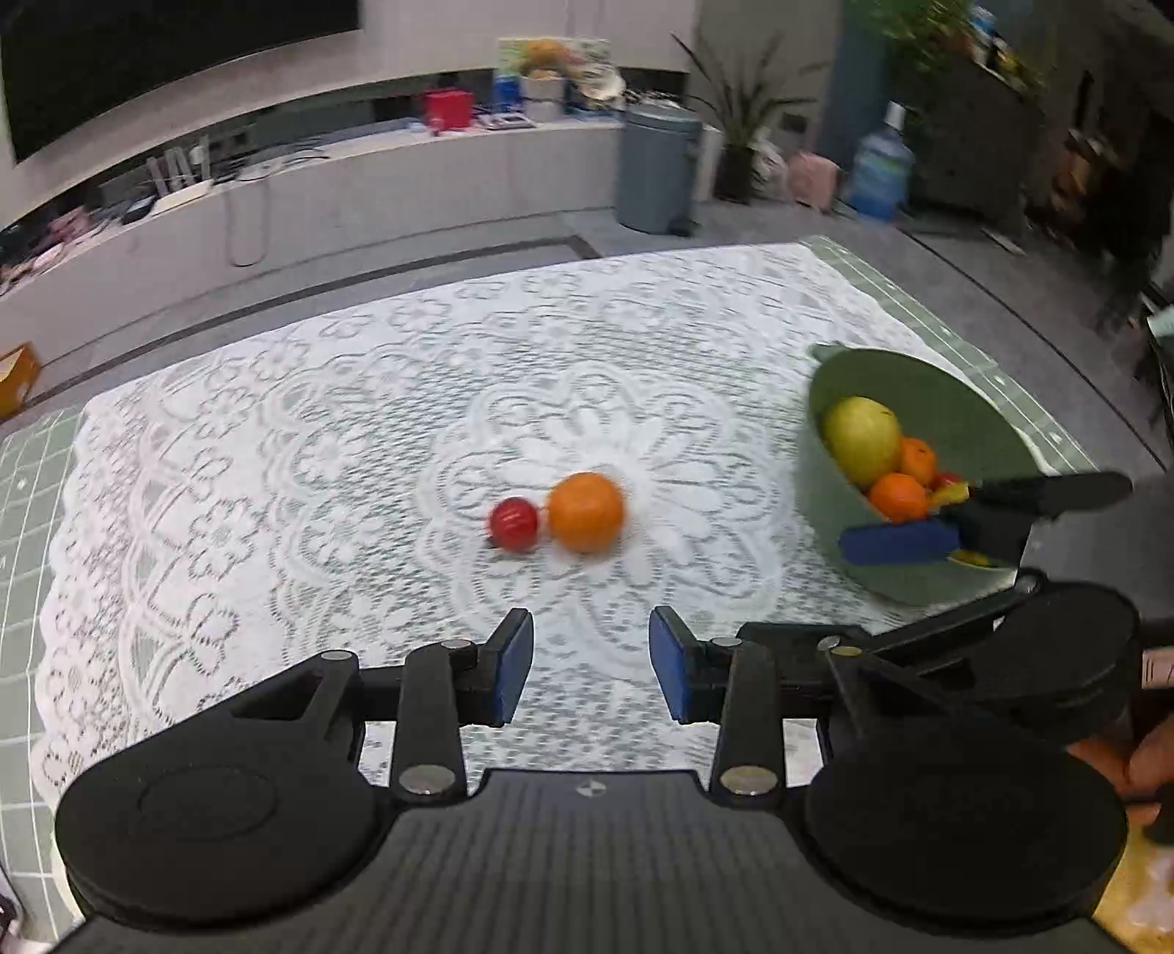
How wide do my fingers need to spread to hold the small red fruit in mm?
Approximately 30 mm
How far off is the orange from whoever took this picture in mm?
Approximately 309 mm
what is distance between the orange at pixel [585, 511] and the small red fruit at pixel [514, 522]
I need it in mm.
Approximately 42 mm
